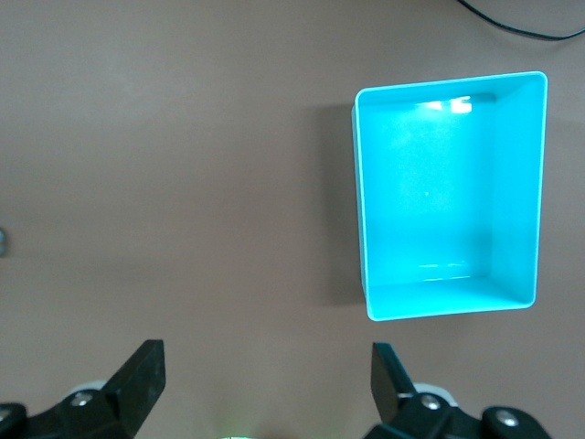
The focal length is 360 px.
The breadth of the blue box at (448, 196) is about 24.6 centimetres.
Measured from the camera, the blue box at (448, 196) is 57.1 centimetres away.
